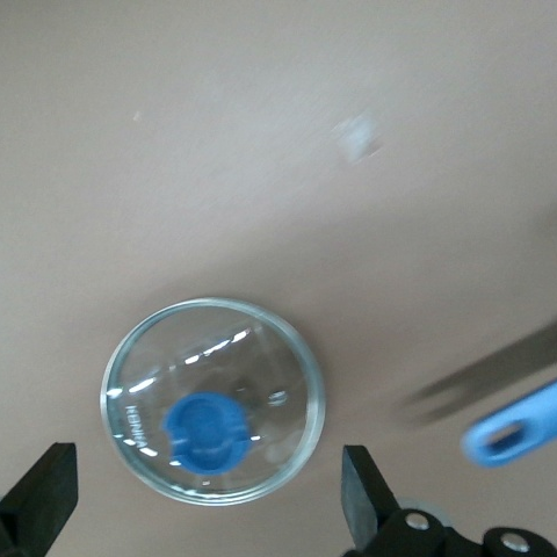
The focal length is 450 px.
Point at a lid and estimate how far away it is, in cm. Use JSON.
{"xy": [211, 395], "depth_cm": 30.2}
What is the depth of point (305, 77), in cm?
31.6
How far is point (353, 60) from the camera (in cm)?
31.3
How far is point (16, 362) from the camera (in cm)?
35.5
